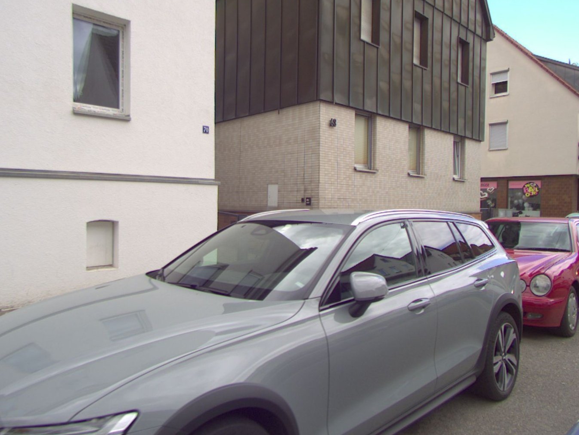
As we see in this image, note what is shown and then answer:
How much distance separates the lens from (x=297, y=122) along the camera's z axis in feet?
30.6

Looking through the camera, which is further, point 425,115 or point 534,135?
point 534,135

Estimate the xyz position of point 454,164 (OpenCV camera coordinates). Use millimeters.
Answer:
(4856, -1521, 13198)

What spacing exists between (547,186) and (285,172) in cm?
1977

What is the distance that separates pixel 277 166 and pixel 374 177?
2314 mm

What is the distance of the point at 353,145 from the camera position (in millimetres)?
9666

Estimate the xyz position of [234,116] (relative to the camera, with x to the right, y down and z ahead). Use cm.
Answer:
(-143, -249, 1082)

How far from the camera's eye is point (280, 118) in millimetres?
9688

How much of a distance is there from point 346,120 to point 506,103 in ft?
63.6

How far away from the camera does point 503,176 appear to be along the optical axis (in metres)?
25.4

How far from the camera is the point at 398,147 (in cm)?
1102

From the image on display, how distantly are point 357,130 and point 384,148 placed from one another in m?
0.88

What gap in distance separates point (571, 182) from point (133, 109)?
23847mm

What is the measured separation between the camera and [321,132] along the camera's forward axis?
8.92 meters

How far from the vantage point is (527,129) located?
24.3 m

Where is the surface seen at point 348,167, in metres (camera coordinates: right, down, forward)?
(1.28, -1.05, 9.57)

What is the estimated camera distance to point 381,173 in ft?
34.5

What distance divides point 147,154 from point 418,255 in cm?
412

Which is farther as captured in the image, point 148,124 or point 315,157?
point 315,157

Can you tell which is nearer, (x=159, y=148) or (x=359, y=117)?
(x=159, y=148)

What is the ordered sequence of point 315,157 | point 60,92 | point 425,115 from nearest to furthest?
point 60,92, point 315,157, point 425,115

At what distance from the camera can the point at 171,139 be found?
647 centimetres

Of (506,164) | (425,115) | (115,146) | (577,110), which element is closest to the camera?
(115,146)
